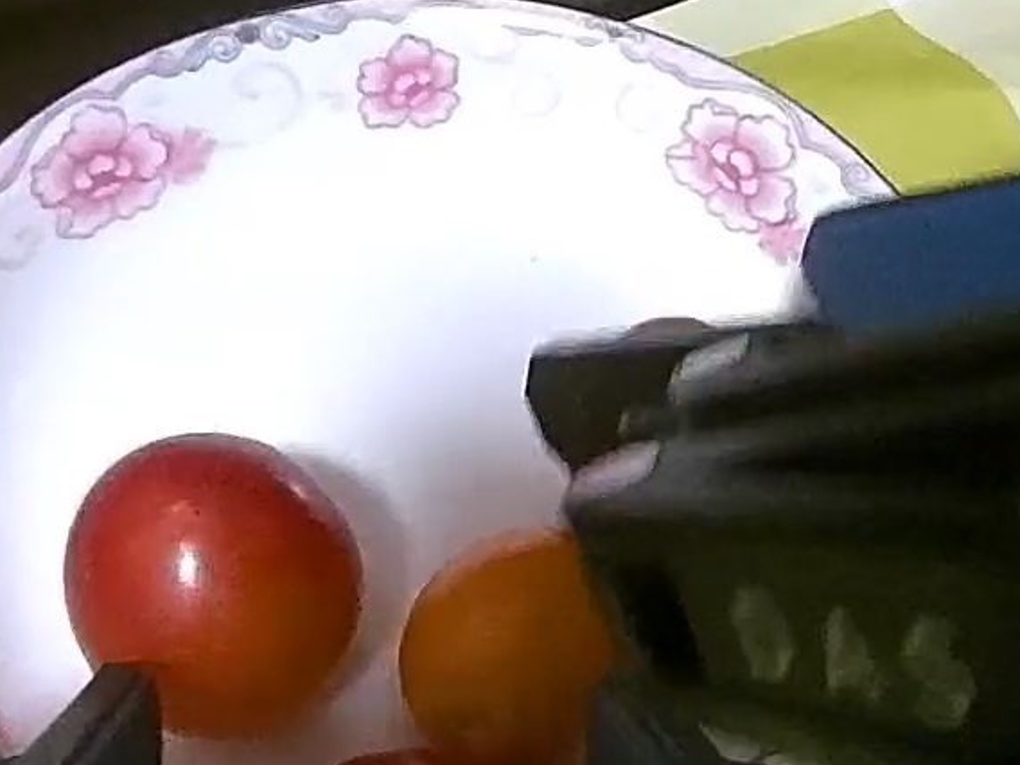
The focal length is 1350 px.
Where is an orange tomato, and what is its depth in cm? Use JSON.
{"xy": [500, 654], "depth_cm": 17.7}
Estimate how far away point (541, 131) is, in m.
0.249
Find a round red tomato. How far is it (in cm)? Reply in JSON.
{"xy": [211, 566], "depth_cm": 17.5}
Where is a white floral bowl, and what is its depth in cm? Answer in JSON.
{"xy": [311, 234], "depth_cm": 24.8}
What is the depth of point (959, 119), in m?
0.267
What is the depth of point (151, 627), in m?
0.175
